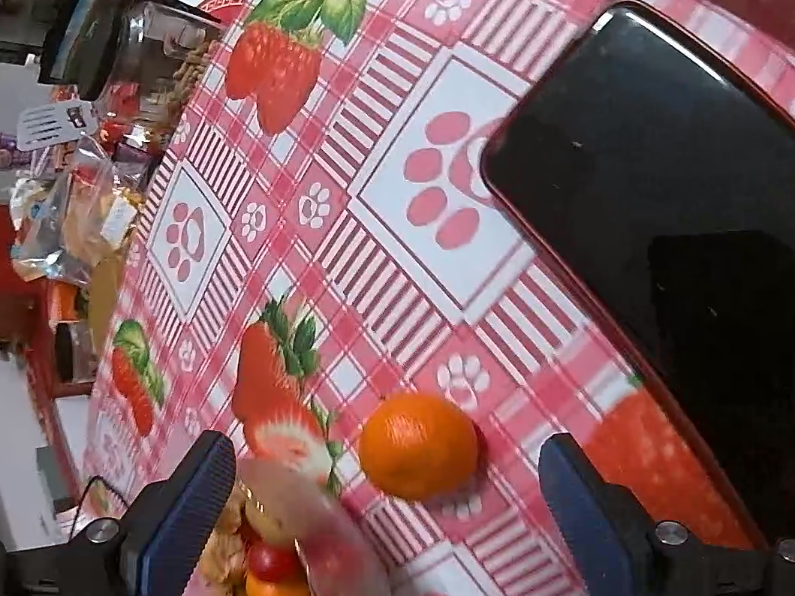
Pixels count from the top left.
Question: Which direction should the black phone be nudged, right or left, to bring it sideways toward the orange at pixel 419,446 in the picture?
Answer: left

Question: If a finger tracing straight across the picture must touch the orange at pixel 419,446 before the black phone, does it start from the left or right?
Answer: left

Question: Suppose the picture is drawn on a screen starting at its top row. Which shows up first, the black phone or the orange at pixel 419,446?
Answer: the black phone

Question: If you spun the picture half a turn, which of the orange at pixel 419,446 or the black phone would sit higher in the frame?
Answer: the orange

